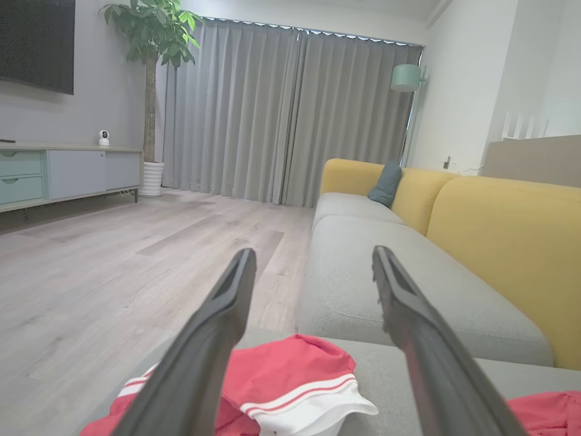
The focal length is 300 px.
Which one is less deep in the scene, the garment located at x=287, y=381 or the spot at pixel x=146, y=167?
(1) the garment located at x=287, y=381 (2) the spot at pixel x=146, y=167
(1)
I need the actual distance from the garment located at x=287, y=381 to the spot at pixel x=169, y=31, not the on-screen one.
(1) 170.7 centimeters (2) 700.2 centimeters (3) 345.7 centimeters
(3)
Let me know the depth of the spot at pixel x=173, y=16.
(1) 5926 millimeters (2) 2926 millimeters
(2)
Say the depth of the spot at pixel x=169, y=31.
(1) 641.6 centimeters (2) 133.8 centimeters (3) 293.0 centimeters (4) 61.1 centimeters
(3)
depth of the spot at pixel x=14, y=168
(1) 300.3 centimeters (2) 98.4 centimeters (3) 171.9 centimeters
(3)
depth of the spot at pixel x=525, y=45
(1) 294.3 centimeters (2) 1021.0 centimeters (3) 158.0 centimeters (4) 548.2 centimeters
(3)
